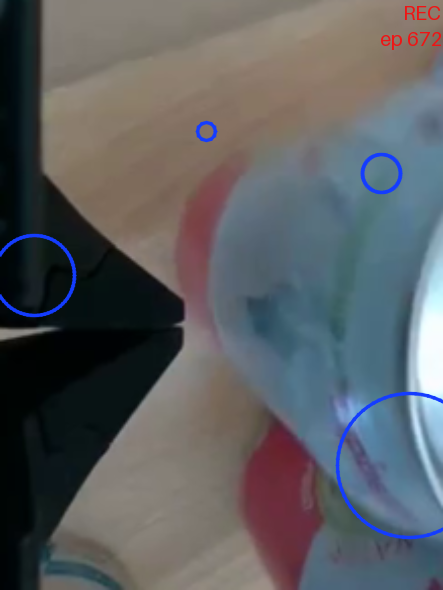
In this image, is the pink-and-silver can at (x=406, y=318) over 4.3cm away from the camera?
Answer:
Yes
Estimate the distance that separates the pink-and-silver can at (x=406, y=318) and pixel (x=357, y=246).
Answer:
Approx. 1.3cm
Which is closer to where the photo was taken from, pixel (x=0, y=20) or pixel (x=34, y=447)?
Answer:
Pixel (x=0, y=20)
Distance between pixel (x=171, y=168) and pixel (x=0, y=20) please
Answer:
Approx. 13.4cm
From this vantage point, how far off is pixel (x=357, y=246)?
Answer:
Approx. 7.9cm
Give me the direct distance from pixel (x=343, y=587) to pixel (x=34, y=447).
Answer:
Approx. 7.8cm
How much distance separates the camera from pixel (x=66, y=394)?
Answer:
Approx. 6.6cm
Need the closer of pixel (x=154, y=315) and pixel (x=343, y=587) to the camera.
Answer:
Pixel (x=154, y=315)
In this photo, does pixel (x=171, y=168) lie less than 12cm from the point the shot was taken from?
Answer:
No
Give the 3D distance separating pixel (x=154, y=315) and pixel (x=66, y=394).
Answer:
Approx. 2.7cm
